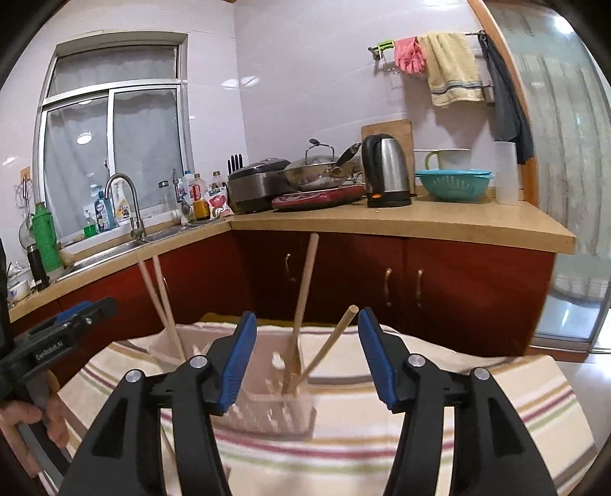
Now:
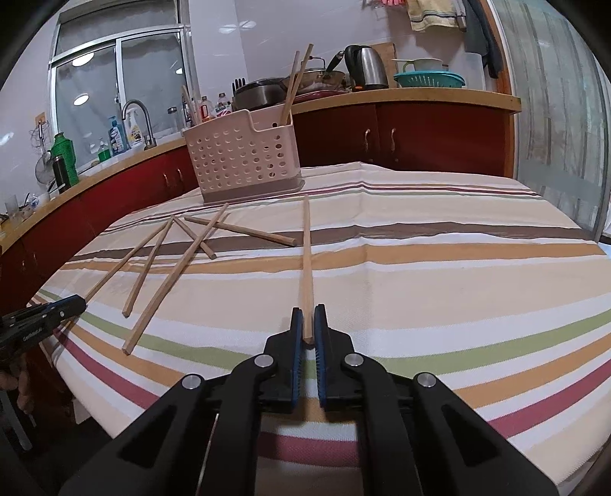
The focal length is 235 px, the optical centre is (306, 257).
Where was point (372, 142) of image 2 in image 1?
[393, 286]
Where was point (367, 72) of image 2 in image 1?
[387, 175]
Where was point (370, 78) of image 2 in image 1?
[391, 183]
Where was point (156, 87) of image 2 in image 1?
[148, 154]
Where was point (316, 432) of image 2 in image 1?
out of view
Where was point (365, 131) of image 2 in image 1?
[386, 270]
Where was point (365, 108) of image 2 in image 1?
[388, 241]
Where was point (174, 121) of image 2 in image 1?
[165, 197]
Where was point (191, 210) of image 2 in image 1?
hidden
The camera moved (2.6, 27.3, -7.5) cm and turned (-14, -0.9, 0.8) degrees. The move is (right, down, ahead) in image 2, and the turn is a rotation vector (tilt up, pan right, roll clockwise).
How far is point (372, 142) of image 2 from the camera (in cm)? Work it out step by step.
In image 1: (393, 286)
Lens distortion: too large to triangulate
Depth by eye ≈ 62.1 cm
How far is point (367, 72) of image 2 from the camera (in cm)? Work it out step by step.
In image 1: (387, 175)
Lens distortion: too large to triangulate
Depth by eye ≈ 62.4 cm
